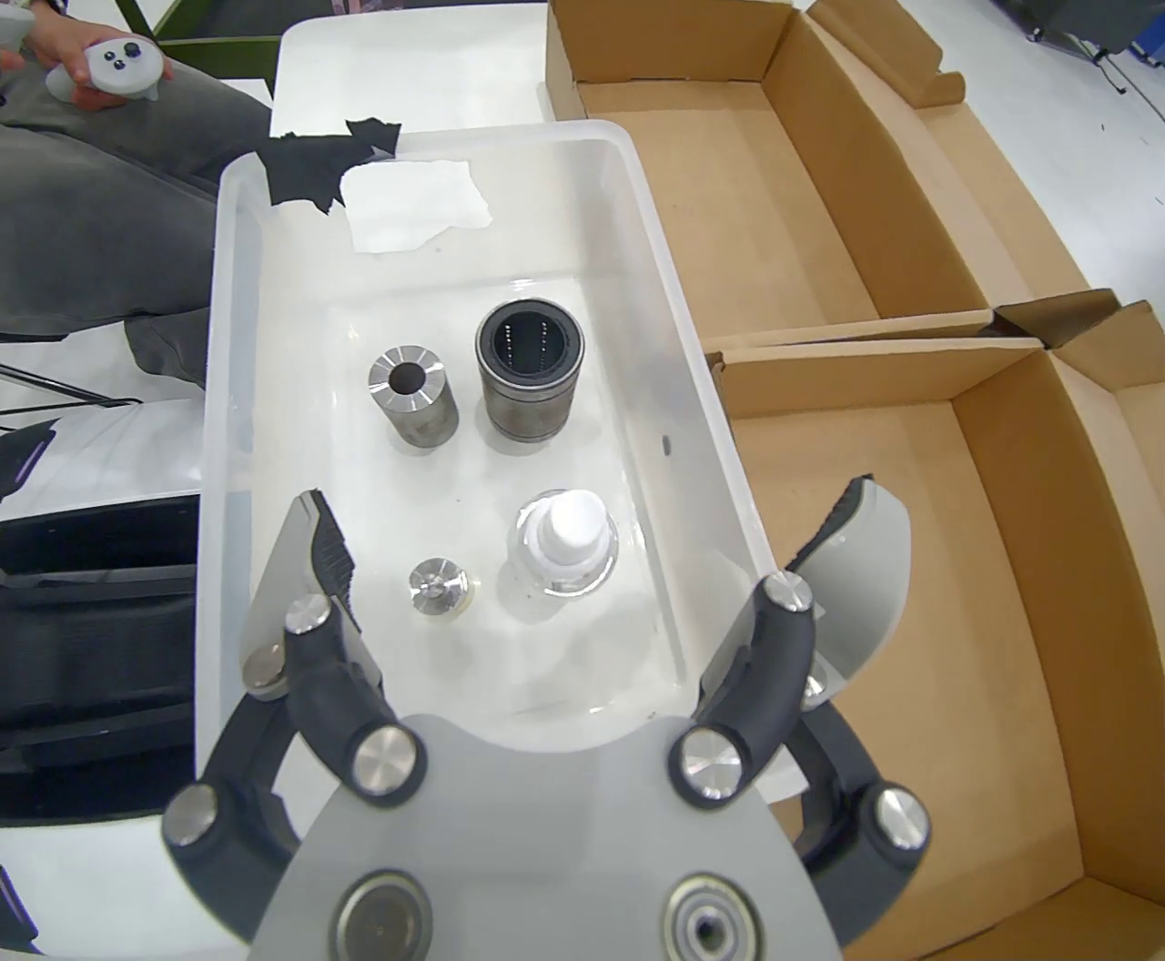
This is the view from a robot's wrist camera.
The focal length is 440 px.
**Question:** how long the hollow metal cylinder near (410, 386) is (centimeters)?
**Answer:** Around 5.6 cm, longest side.

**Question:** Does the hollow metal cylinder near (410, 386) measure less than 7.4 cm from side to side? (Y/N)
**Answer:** Y

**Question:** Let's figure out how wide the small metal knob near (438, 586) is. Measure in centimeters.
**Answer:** I'd say 2.6 cm.

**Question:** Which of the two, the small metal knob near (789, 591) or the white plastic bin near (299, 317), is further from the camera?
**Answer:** My answer is the white plastic bin.

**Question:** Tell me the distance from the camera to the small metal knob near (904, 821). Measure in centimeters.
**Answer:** I'd estimate 6.2 cm.

